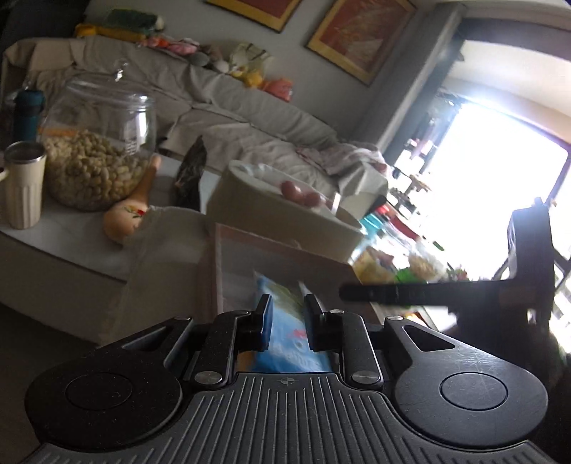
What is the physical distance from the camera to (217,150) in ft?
4.336

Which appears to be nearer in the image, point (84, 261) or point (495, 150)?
point (84, 261)

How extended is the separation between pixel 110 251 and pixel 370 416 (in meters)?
0.478

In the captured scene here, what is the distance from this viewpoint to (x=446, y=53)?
1.570 meters

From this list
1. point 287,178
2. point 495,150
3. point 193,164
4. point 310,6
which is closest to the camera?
point 287,178

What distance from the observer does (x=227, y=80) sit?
1.644 metres

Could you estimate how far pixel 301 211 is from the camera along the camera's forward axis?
35.1 centimetres

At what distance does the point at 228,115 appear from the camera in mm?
1630

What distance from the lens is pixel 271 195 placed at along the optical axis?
0.337 metres

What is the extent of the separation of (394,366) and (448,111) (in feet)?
10.566

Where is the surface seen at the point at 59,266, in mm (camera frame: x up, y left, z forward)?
(-52, 383, 328)

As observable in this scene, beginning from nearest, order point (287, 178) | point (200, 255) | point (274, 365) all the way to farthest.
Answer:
point (274, 365)
point (200, 255)
point (287, 178)

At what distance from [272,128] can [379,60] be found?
120.2 centimetres

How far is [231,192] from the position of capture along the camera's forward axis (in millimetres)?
334

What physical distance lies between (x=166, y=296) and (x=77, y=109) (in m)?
0.417

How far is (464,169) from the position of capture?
2626mm

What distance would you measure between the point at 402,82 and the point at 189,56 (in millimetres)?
1643

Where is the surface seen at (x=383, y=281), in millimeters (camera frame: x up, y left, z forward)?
(-85, -180, 471)

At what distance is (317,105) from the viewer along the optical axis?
204.0cm

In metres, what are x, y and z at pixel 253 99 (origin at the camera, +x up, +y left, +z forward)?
(0.988, 0.238, 1.761)

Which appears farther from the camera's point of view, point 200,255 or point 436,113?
point 436,113

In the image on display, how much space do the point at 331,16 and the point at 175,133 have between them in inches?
64.49
